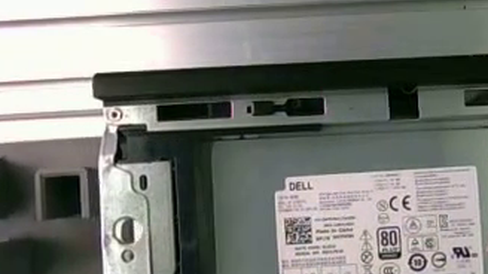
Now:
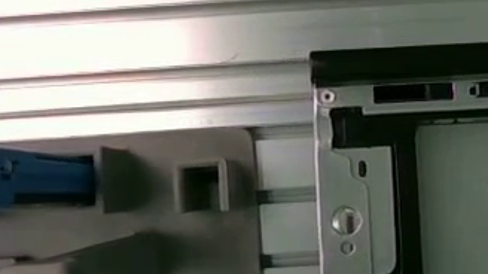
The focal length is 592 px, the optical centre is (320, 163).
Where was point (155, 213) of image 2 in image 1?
[27, 220]
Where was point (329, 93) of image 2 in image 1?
[116, 111]
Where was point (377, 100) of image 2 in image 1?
[160, 118]
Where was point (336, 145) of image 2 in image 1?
[119, 160]
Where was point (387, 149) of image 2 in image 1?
[167, 164]
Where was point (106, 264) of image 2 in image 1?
out of view
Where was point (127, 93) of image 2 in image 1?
[4, 103]
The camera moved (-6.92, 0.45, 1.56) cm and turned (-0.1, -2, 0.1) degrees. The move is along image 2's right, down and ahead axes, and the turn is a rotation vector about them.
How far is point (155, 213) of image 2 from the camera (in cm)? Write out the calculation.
In image 1: (27, 220)
Lens distortion: small
With the camera's turn undone = (27, 220) rotated by (0.1, 2, -0.1) degrees = (52, 219)
Parallax in x = 52 − 155 = -103 px
Pixels from centre = 52 − 320 = -268 px
Depth = (focal length × move right − pixels from centre × move ahead) / parallax = (592 × (-6.92) − (-268) × 1.56) / (-103) = (-4096.64 − (-418.08)) / (-103) = -3678.56 / (-103) = 35.7 cm
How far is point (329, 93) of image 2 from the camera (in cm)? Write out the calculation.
In image 1: (116, 111)
Lens distortion: small
With the camera's turn undone = (116, 111) rotated by (0.1, 2, -0.1) degrees = (139, 111)
Parallax in x = 139 − 329 = -190 px
Pixels from centre = 139 − 320 = -181 px
Depth = (focal length × move right − pixels from centre × move ahead) / parallax = (592 × (-6.92) − (-181) × 1.56) / (-190) = (-4096.64 − (-282.36)) / (-190) = -3814.28 / (-190) = 20.1 cm
